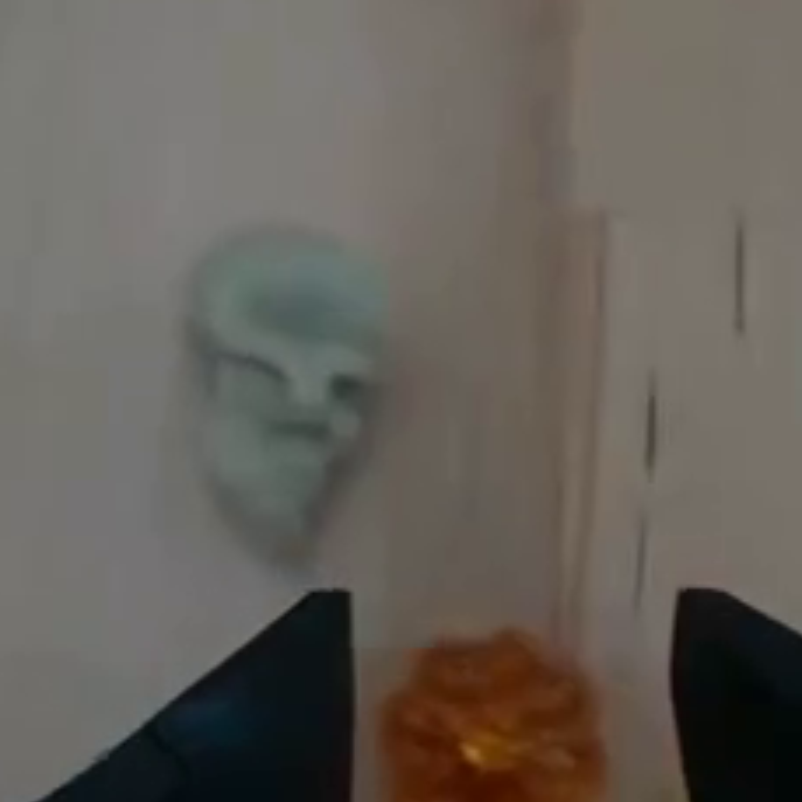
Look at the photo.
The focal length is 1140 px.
Q: Give me the width of the pale skull at pixel (292, 302), please.
A: approx. 0.8 in
Q: How big is the pale skull at pixel (292, 302) along its longest side?
A: approx. 1.5 in
